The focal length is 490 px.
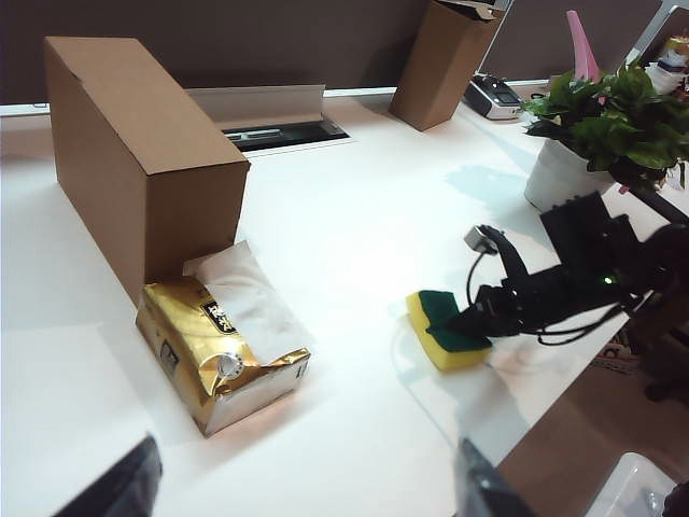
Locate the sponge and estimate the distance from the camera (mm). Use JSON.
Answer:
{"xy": [438, 306], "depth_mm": 598}

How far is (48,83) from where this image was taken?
497 mm

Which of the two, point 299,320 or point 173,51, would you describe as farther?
point 173,51

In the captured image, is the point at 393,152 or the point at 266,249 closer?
the point at 266,249

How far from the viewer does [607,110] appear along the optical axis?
0.840m

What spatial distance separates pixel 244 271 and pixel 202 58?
0.448 meters

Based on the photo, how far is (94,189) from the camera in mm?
483

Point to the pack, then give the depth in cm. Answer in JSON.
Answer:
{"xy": [220, 353], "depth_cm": 40.7}

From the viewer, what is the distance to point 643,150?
2.605 ft

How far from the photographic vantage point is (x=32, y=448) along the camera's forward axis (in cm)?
36.6

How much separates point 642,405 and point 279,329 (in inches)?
72.37

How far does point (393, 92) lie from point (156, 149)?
872 millimetres

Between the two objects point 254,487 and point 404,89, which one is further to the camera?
point 404,89

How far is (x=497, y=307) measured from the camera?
1.746ft

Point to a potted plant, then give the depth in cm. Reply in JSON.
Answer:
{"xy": [603, 123], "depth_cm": 80.1}

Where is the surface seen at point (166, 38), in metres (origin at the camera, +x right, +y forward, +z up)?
(-0.268, 0.703, 0.317)

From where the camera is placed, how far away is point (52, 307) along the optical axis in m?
0.459

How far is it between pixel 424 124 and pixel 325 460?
806 mm

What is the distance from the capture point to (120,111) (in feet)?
1.379

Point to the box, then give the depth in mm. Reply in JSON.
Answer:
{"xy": [140, 156], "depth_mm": 384}

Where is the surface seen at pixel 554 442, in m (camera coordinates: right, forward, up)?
(0.636, 1.556, -0.577)
